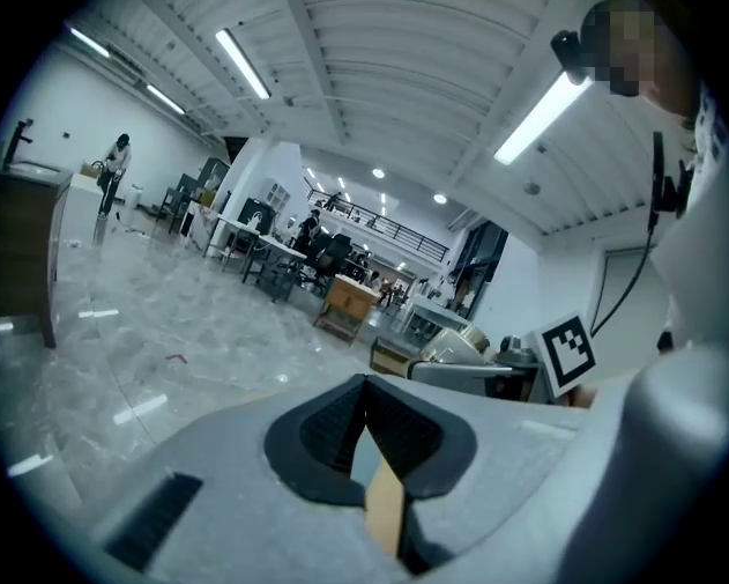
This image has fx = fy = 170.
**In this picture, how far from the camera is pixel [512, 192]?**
5.8ft from the camera.

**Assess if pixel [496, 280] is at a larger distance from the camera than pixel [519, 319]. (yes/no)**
Yes.

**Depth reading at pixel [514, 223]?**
Its depth is about 7.1ft.

